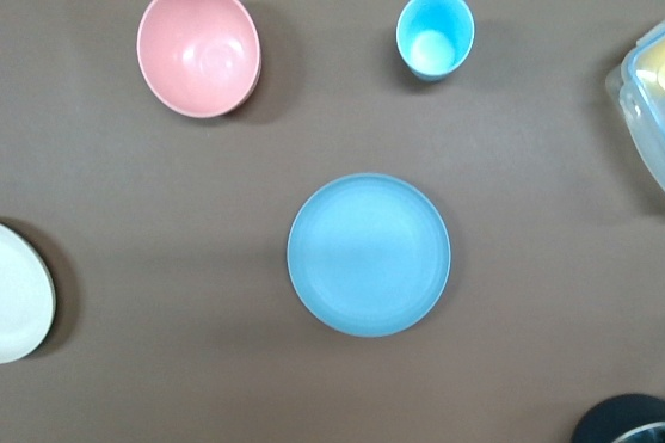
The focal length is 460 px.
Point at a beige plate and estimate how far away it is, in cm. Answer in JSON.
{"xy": [18, 293], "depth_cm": 60.4}
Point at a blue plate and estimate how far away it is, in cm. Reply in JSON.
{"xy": [369, 254], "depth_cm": 58.2}
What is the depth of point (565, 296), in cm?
58.1
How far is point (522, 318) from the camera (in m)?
0.590
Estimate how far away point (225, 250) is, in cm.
59.6
